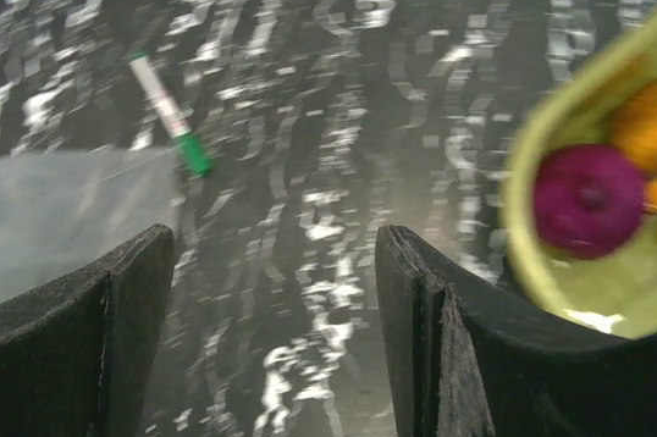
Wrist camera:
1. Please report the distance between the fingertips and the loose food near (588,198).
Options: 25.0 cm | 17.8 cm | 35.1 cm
25.0 cm
